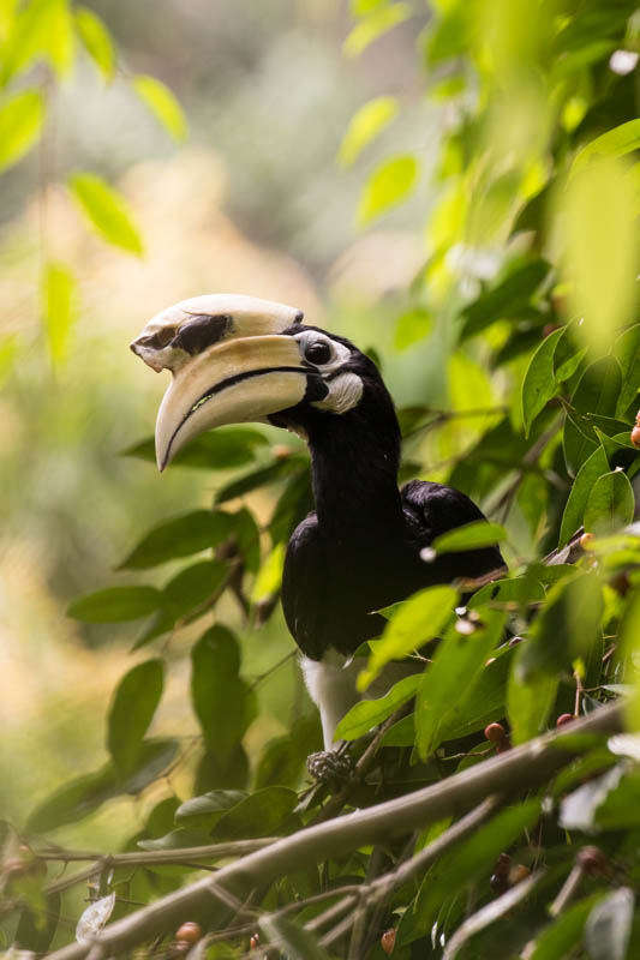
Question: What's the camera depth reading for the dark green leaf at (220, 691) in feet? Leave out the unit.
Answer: 4.3

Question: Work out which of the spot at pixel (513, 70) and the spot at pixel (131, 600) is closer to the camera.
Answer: spot at pixel (513, 70)

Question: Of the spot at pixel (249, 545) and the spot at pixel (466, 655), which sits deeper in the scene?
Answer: spot at pixel (249, 545)

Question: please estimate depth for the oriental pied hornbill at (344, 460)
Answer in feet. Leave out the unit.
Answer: 4.4

